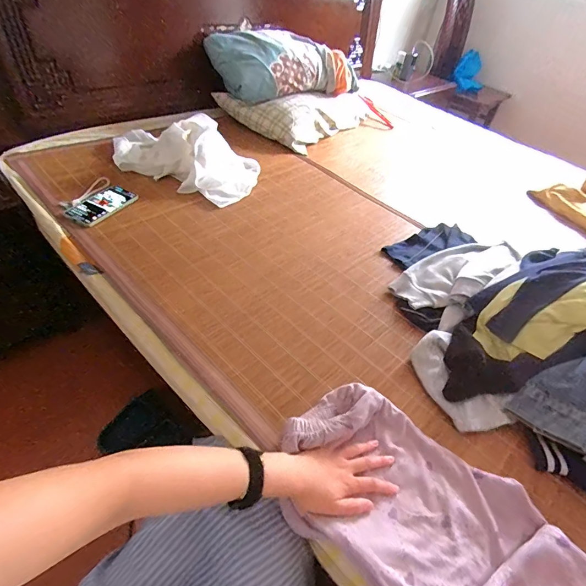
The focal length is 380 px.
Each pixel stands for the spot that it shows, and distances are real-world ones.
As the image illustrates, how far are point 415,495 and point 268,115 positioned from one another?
3.752 ft

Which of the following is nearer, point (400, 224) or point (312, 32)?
point (400, 224)

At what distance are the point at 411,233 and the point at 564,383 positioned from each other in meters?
0.516

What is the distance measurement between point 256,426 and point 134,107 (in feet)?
4.052

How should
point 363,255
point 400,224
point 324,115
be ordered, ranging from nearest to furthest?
point 363,255 < point 400,224 < point 324,115

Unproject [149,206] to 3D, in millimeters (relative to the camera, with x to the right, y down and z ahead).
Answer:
(-351, -213, 919)

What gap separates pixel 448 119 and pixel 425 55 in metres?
0.756

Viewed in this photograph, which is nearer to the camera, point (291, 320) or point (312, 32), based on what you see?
point (291, 320)

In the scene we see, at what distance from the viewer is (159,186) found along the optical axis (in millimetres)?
988

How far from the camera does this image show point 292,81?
1.252 meters

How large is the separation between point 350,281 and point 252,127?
0.732m

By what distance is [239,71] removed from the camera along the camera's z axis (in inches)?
48.81

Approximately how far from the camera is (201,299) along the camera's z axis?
0.736 m

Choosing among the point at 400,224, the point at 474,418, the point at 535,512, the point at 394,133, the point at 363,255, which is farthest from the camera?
the point at 394,133

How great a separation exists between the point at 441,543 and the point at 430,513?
35 mm

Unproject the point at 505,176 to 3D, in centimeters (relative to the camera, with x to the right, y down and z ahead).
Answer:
(75.6, -41.3, 134.5)

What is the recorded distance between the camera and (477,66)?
7.392ft

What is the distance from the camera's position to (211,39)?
3.912ft

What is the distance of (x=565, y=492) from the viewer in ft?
1.882

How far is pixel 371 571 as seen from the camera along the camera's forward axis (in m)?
0.449

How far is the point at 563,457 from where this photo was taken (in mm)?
580

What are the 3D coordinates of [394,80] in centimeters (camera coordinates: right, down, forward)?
(55.7, -117.3, 207.8)
